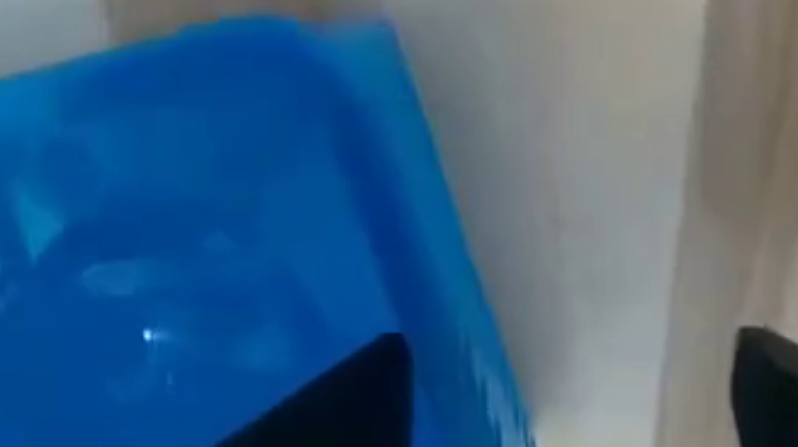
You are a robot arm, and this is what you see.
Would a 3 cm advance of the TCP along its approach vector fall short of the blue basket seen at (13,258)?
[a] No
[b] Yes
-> [b] Yes
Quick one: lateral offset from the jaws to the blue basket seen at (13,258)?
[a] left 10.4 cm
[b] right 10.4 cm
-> [a] left 10.4 cm
